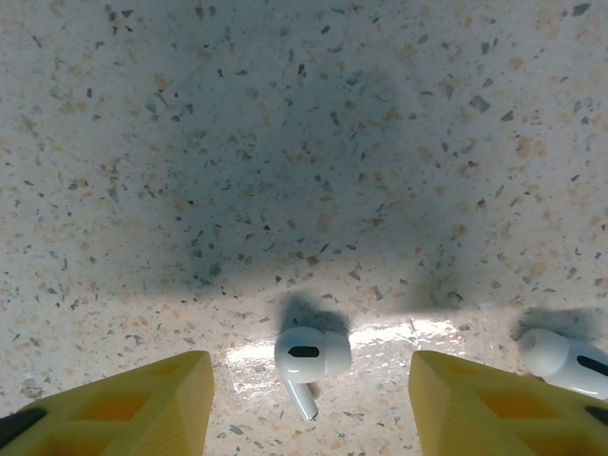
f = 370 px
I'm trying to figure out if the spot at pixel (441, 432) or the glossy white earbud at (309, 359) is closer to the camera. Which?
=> the spot at pixel (441, 432)
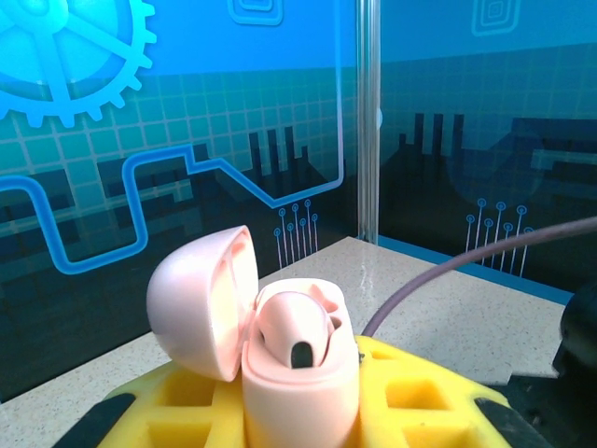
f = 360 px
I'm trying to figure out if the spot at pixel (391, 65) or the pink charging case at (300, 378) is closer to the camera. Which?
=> the pink charging case at (300, 378)
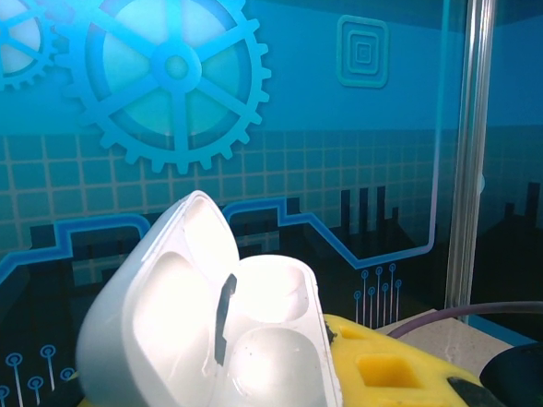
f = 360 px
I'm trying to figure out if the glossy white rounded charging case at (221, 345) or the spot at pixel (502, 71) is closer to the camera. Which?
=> the glossy white rounded charging case at (221, 345)
